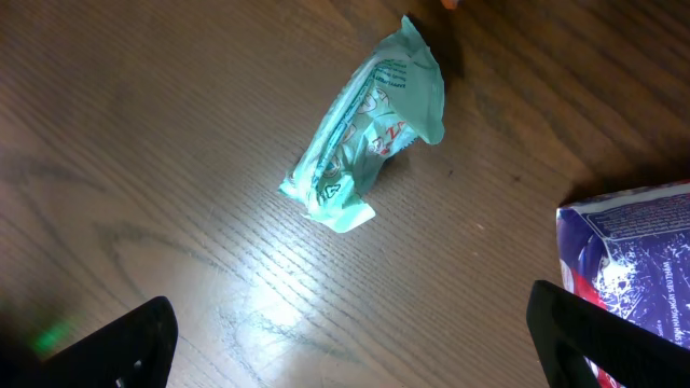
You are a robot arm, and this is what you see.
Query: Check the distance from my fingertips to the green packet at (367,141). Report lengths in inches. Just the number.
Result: 4.5
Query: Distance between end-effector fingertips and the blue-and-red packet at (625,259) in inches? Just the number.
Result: 5.6
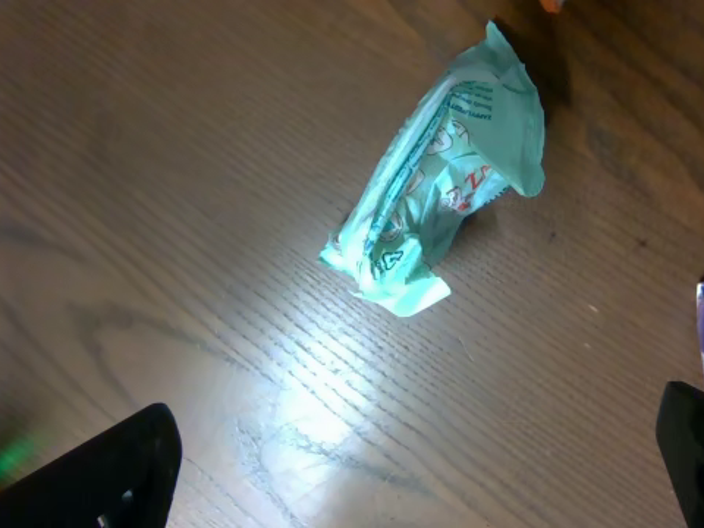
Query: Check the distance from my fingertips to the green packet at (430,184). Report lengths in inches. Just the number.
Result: 4.4
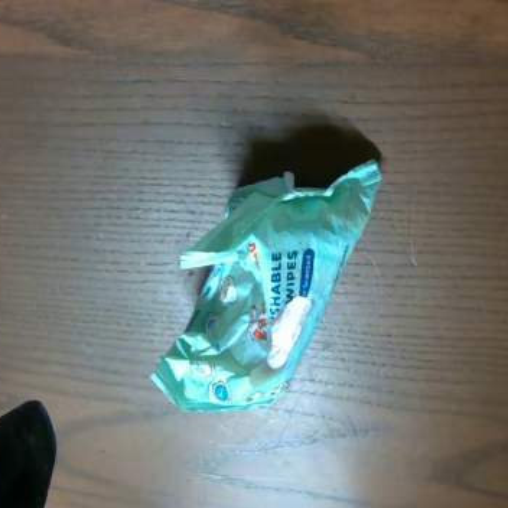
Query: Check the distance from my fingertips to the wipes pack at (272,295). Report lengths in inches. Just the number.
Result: 2.7
